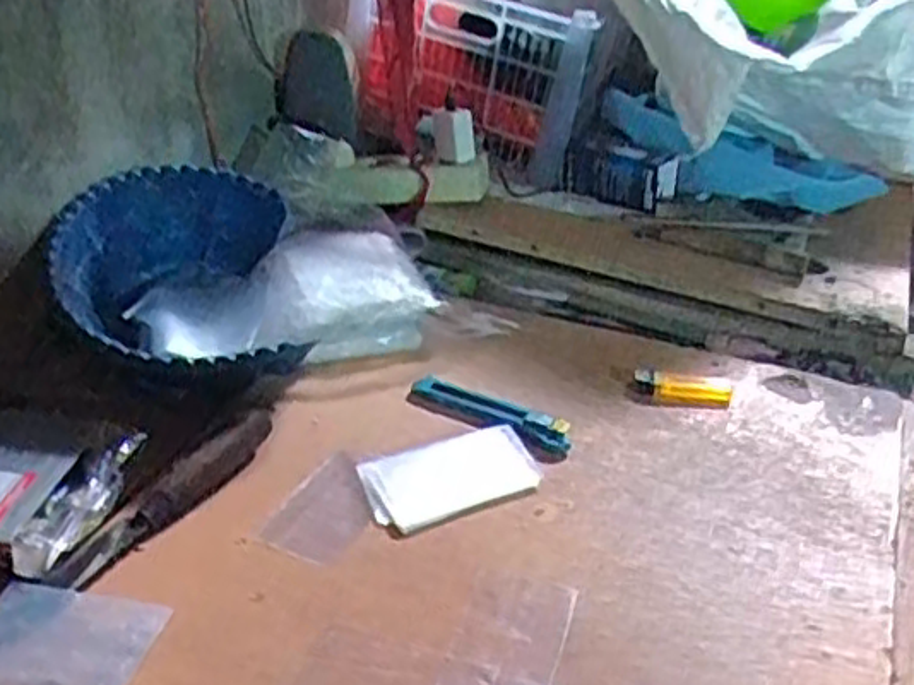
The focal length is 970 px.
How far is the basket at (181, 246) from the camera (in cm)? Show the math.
Edges: (47, 237), (279, 236)
Real size ≈ 18.9 cm
Apparent size = sqrt((279 - 47)^2 + (237 - 236)^2) = 232 px
Depth = focal length * real size / apparent size = 970 * 18.9 / 232 = 79.0 cm
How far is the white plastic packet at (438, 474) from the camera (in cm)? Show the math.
Edges: (369, 507), (527, 449)
Real size ≈ 12.1 cm
Apparent size = sqrt((527 - 369)^2 + (507 - 449)^2) = 168 px
Depth = focal length * real size / apparent size = 970 * 12.1 / 168 = 69.9 cm
